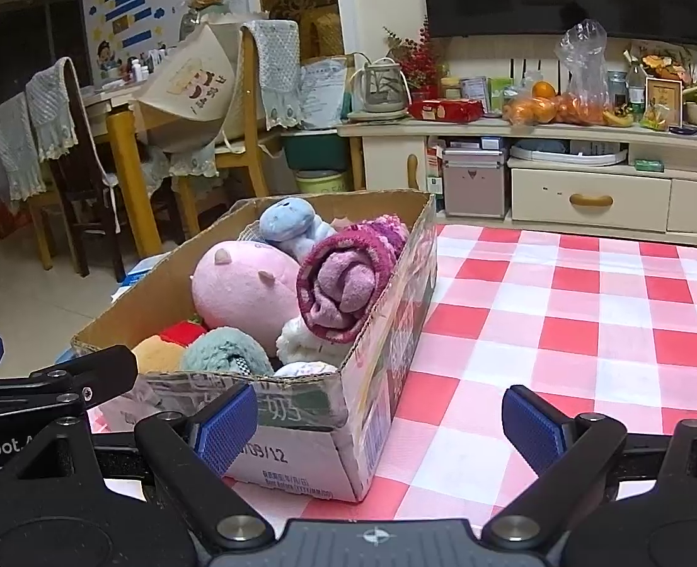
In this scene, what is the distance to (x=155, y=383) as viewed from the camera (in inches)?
9.61

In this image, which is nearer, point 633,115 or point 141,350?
point 141,350

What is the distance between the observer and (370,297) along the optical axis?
289mm

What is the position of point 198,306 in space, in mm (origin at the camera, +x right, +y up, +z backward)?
(-123, -19, -370)

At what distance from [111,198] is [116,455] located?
72.80 inches

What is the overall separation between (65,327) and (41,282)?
64.6 cm

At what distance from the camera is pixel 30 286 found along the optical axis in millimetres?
1981

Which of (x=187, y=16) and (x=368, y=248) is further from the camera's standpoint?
(x=187, y=16)

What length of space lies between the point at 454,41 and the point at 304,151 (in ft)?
2.42

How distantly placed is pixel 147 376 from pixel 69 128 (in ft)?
5.19

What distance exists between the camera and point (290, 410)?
233 millimetres

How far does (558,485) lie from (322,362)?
0.26 meters

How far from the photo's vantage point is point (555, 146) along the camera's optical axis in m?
1.40

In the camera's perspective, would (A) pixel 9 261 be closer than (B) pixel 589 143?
No

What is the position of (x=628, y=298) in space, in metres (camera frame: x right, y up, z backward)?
(0.286, -0.016, -0.417)

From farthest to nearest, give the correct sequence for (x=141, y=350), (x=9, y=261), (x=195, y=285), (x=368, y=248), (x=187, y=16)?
(x=9, y=261), (x=187, y=16), (x=195, y=285), (x=141, y=350), (x=368, y=248)

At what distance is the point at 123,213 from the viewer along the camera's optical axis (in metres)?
1.76

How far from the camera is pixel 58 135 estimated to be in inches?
57.97

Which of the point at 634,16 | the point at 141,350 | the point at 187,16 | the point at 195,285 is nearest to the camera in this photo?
the point at 141,350

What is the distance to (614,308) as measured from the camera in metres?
0.41

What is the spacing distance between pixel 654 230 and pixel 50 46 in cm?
515.6

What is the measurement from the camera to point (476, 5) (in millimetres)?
1452

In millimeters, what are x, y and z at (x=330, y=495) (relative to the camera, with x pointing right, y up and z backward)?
(-12, -130, -267)
